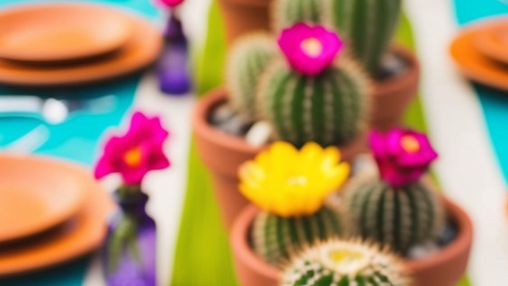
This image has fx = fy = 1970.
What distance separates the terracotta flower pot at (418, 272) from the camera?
157 centimetres.
